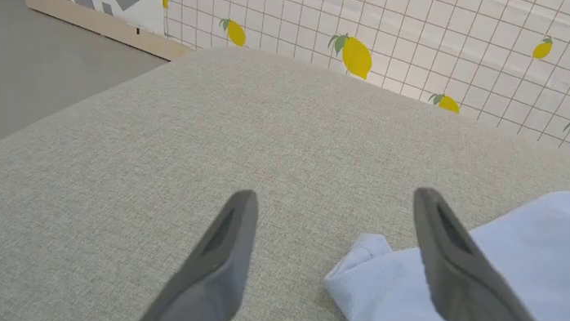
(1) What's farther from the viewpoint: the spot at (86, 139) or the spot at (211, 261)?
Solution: the spot at (86, 139)
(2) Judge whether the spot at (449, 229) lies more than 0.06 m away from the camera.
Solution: yep
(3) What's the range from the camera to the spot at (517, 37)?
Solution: approximately 0.805 m
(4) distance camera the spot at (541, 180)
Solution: approximately 0.344 m
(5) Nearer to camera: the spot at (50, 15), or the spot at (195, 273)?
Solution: the spot at (195, 273)
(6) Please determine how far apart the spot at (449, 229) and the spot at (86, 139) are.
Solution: approximately 0.304 m
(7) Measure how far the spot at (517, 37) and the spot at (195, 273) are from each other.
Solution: approximately 0.929 m
